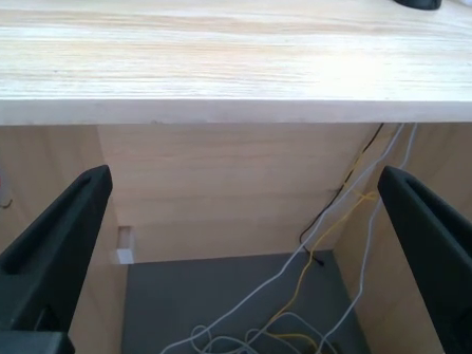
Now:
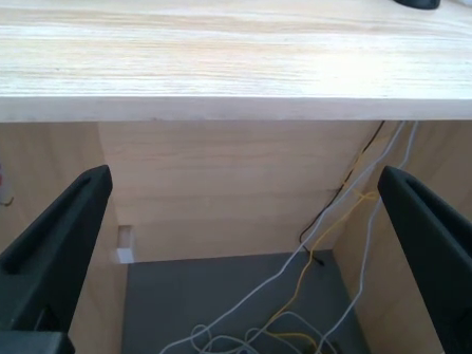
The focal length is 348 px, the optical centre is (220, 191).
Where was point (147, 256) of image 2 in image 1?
[147, 257]
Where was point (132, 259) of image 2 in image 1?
[132, 260]
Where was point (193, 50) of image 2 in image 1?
[193, 51]
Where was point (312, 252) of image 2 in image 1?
[312, 252]
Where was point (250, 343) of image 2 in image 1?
[250, 344]
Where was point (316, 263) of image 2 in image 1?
[316, 264]
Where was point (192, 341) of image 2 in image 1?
[192, 342]
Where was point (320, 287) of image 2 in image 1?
[320, 288]
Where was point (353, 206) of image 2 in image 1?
[353, 207]
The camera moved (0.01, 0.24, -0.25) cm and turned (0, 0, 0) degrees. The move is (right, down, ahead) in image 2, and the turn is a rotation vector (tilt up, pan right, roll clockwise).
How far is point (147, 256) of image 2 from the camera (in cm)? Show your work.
Same point in image 1: (147, 257)
Lens distortion: small
With the camera's turn undone = (147, 257) rotated by (0, 0, 0) degrees = (147, 257)
Disparity in y = 257 - 256 = 1 px, too small to triangulate
Depth by eye ≈ 112.9 cm
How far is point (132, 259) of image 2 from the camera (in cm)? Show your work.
Same point in image 1: (132, 260)
Lens distortion: small
With the camera's turn undone = (132, 260) rotated by (0, 0, 0) degrees = (132, 260)
Disparity in y = 260 - 259 = 1 px, too small to triangulate
Depth by eye ≈ 100.4 cm
